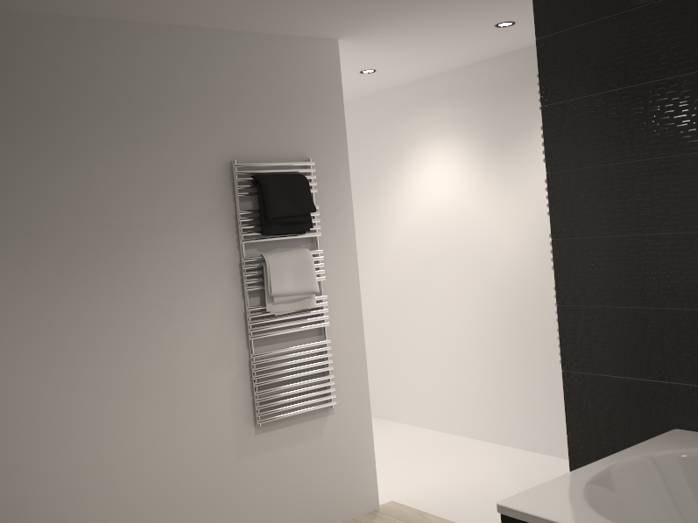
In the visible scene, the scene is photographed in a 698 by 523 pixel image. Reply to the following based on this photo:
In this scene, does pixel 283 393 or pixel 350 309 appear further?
pixel 350 309

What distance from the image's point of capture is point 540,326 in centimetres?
488

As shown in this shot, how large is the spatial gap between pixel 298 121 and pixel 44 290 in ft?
5.01

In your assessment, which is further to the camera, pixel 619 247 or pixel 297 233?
pixel 297 233

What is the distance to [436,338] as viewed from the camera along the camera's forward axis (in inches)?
221

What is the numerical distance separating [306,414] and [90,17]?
2134 mm

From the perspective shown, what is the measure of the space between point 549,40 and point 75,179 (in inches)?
80.7

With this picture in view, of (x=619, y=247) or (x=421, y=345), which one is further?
(x=421, y=345)

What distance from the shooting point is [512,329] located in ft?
16.6

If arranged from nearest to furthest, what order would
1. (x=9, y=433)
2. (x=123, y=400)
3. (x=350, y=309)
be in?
(x=9, y=433) → (x=123, y=400) → (x=350, y=309)

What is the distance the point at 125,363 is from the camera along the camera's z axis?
132 inches

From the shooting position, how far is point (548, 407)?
16.1 ft

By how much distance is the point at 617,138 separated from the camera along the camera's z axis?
3024 millimetres

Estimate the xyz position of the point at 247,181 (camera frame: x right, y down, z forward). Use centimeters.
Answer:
(-49, -38, 370)

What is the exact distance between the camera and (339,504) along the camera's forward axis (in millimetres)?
4048

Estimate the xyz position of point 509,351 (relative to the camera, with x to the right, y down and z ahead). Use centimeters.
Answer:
(104, 58, 510)

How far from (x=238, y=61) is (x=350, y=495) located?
230 cm

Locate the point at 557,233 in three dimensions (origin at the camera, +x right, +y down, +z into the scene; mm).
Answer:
(869, -115, 3281)

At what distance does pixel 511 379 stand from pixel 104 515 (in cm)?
281

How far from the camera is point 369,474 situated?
4177 mm

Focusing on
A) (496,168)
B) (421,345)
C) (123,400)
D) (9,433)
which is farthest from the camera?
(421,345)

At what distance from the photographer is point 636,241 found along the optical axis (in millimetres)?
3006

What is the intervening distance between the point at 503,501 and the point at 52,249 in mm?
2022
